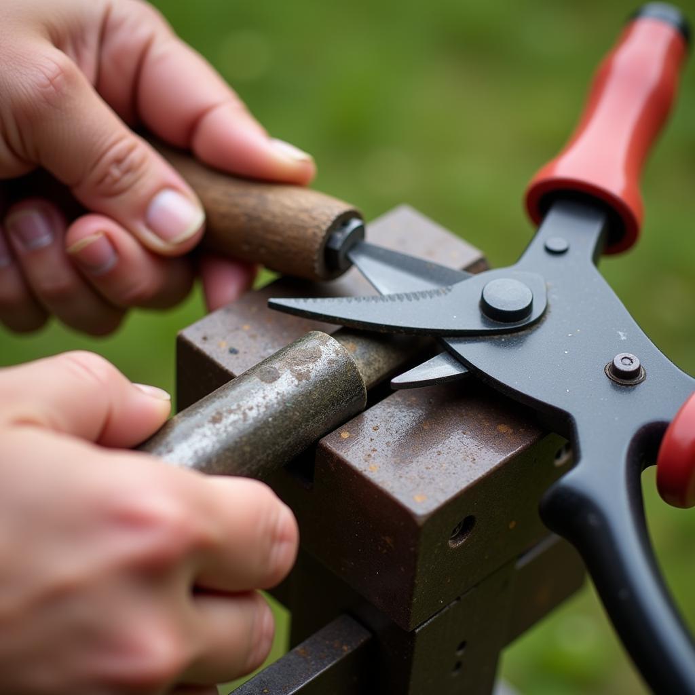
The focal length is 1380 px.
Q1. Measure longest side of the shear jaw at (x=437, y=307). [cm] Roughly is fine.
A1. The object referred to as the shear jaw at (x=437, y=307) is roughly 8 cm long.

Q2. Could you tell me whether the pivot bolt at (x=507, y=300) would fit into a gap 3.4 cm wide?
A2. yes

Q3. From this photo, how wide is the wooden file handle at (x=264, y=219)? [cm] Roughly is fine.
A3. The real-world width of the wooden file handle at (x=264, y=219) is close to 3 cm.

